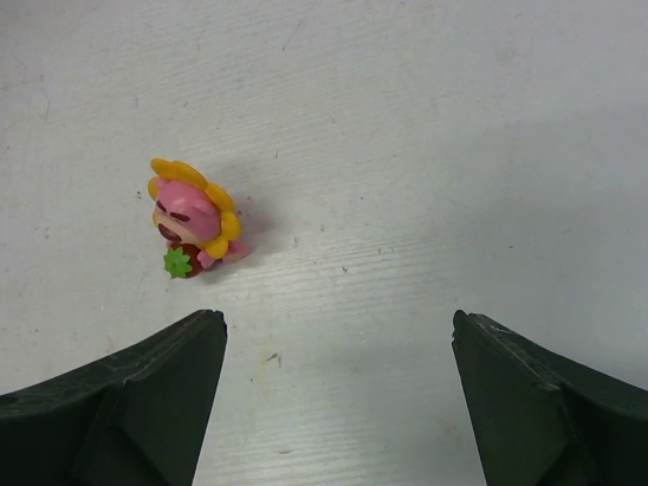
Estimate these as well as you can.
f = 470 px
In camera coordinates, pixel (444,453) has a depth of 225 mm.
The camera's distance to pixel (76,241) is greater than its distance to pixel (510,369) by 197 mm.
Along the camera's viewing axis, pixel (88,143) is 307 mm out.
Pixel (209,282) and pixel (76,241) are 97 mm apart.
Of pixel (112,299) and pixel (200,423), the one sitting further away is pixel (112,299).
